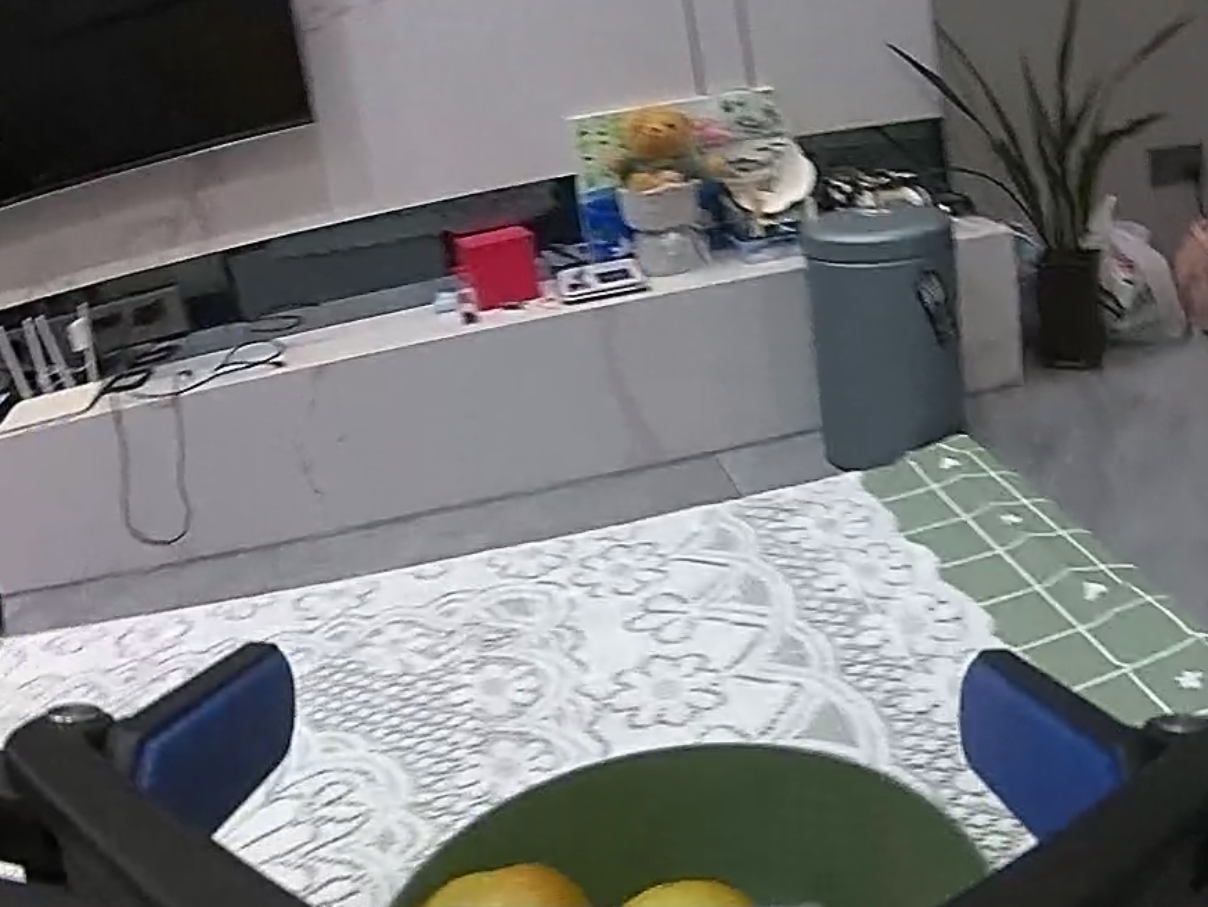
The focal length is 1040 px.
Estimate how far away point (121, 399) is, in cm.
167.7
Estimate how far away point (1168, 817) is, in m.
0.070
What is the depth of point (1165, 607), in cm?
50.7
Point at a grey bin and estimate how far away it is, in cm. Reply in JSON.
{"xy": [880, 267], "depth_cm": 153.3}
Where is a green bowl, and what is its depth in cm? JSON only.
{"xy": [781, 823], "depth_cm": 35.5}
